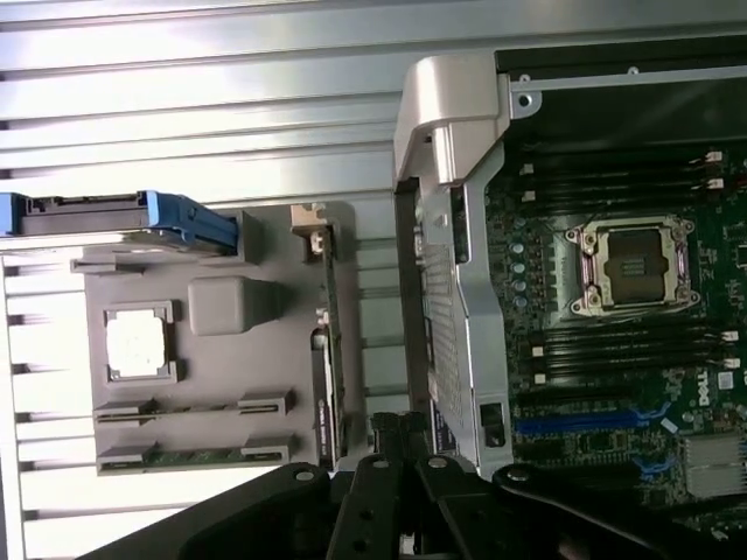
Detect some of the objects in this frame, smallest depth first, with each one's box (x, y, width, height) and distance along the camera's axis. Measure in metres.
green motherboard: [486, 144, 261, 392], 0.354 m
open computer chassis: [396, 36, 351, 503], 0.355 m
gray component tray: [85, 206, 241, 257], 0.362 m

